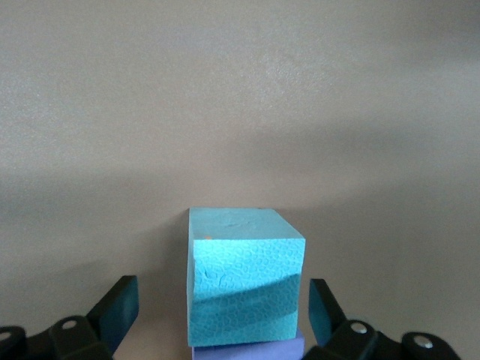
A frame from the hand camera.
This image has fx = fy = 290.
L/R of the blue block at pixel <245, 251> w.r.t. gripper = right
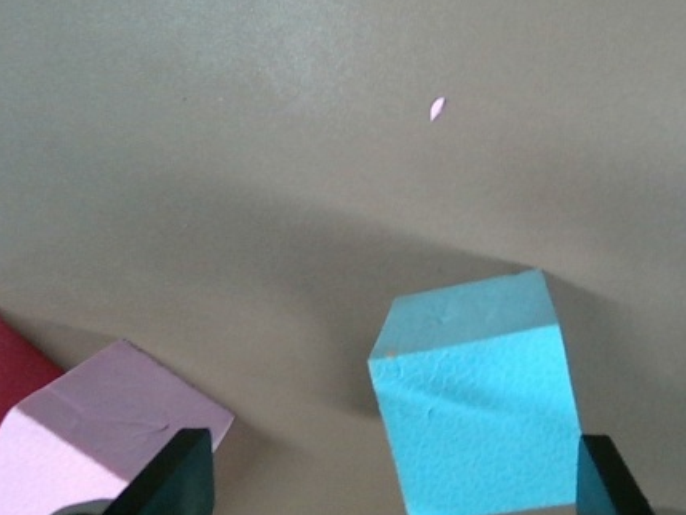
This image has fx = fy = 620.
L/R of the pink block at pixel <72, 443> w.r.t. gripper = left
